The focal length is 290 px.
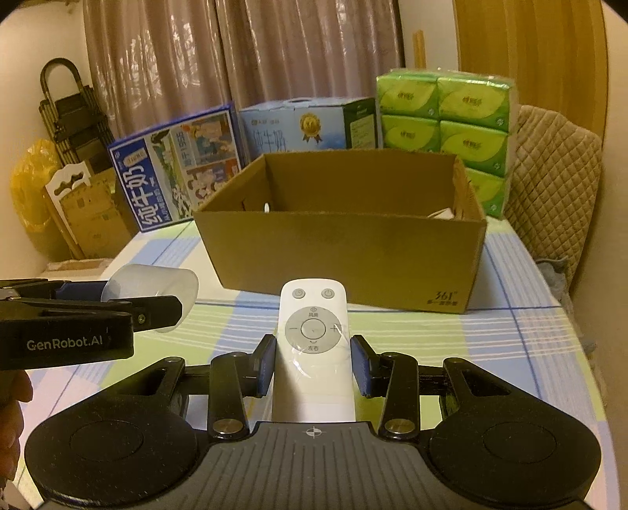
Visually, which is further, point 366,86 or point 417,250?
point 366,86

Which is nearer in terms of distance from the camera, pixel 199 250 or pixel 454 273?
pixel 454 273

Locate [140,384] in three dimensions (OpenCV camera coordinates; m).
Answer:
(-0.052, 0.034, 0.072)

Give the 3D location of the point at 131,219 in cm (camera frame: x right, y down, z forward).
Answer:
(-79.3, -22.7, 108.7)

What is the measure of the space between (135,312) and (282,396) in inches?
3.12

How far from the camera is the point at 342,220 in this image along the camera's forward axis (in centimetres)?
28.0

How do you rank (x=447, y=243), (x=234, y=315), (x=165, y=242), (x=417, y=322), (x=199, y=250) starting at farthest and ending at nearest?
1. (x=165, y=242)
2. (x=199, y=250)
3. (x=234, y=315)
4. (x=417, y=322)
5. (x=447, y=243)

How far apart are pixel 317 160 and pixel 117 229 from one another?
1028 mm

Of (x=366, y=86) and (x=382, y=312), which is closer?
(x=382, y=312)

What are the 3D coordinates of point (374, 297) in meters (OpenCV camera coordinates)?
(0.070, 0.030, 0.338)

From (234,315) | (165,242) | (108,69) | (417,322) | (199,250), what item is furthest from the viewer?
(108,69)

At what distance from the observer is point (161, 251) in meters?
0.523

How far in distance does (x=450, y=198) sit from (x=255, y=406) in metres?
0.406

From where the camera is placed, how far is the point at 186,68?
3.906 feet

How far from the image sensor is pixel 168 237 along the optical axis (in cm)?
56.1

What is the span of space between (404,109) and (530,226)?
454mm

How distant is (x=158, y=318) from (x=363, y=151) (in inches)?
15.43

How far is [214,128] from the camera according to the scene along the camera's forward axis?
487mm

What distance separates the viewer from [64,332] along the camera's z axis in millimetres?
72

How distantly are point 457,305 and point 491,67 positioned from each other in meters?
0.572

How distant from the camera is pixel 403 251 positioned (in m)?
0.283

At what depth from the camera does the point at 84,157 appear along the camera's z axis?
1273 millimetres

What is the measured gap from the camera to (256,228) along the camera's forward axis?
0.318m
